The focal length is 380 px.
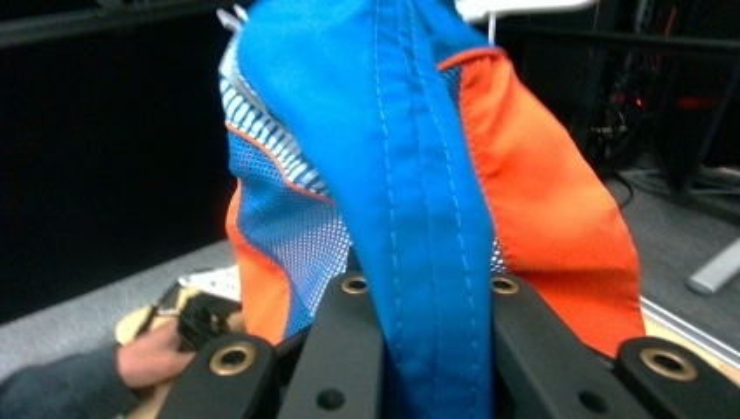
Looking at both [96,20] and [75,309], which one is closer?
[96,20]

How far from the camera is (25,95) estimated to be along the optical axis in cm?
109.2

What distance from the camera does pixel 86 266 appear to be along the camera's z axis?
1.443m

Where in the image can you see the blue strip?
[419, 217]

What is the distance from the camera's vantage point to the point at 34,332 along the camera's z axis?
4.564 feet

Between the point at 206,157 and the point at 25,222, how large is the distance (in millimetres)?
610

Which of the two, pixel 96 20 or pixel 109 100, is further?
pixel 109 100

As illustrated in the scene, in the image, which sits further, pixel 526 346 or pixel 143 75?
pixel 143 75

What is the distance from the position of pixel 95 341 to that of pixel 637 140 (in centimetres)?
241.7

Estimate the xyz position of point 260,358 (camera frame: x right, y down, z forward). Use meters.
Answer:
(-0.017, 0.024, 0.060)

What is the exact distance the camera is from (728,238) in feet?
4.610

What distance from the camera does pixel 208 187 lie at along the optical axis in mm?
1536

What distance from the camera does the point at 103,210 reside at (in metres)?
1.373

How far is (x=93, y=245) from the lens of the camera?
4.645ft

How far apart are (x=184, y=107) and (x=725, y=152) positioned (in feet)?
7.688

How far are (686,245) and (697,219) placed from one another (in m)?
0.203

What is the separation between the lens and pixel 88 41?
3.625ft

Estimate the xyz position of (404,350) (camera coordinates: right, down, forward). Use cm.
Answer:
(0.6, 2.5, 6.7)
